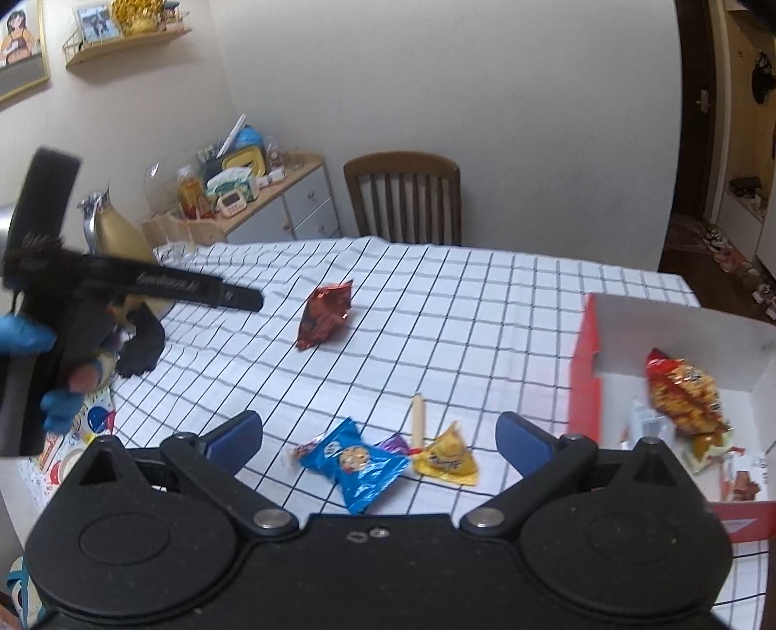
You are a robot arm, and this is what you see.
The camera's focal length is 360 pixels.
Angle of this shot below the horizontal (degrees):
38
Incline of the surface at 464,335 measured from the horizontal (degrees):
0
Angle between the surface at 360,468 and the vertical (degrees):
78
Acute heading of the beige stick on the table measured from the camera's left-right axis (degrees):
85
